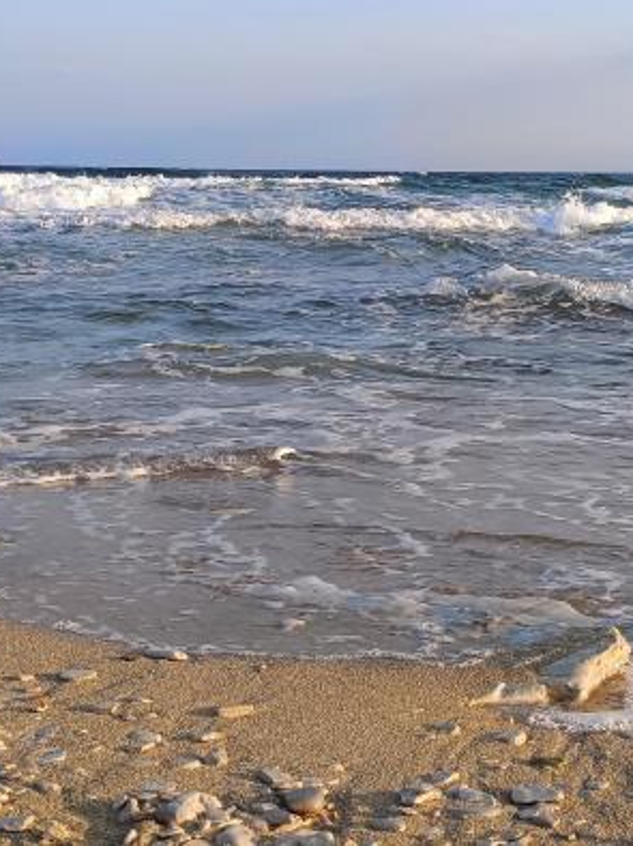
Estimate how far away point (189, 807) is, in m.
2.695
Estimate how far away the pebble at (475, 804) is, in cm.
280.8
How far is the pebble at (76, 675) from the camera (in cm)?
357.2
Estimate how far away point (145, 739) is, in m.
3.096
